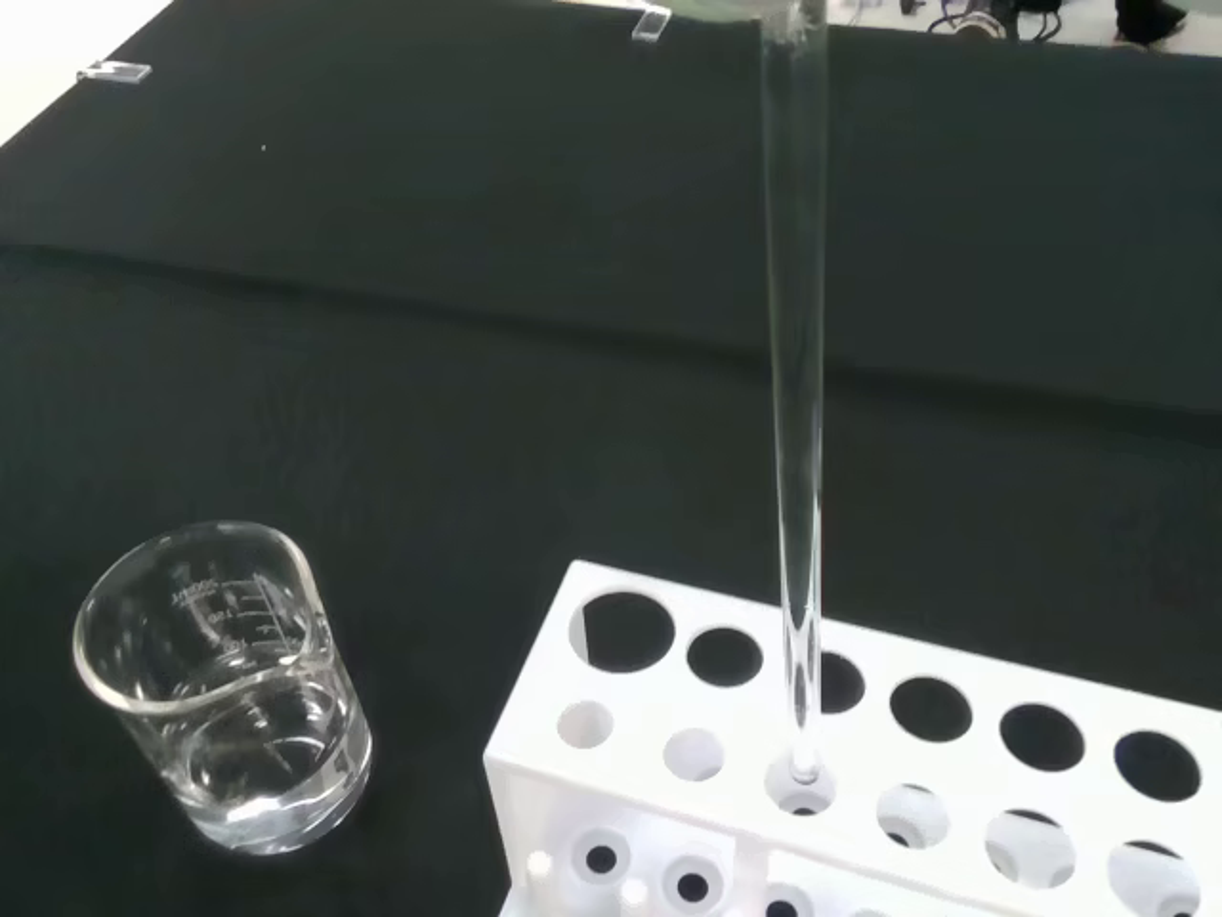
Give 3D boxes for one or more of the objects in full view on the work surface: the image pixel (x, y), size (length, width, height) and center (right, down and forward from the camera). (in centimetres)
1. clear glass beaker: [210, 642]; [6.7, 6.6, 10.0]; [-11.8, 7.9, 37.5] cm

